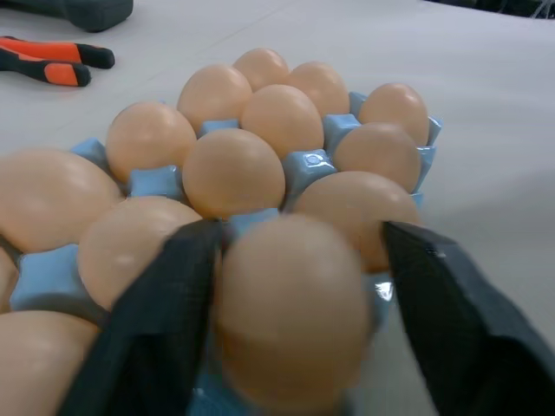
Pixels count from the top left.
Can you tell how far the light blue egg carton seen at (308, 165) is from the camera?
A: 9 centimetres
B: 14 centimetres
B
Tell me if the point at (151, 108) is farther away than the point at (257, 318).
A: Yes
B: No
A
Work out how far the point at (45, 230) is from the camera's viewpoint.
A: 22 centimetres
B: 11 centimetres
B
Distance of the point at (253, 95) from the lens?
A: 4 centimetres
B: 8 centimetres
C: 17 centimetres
C
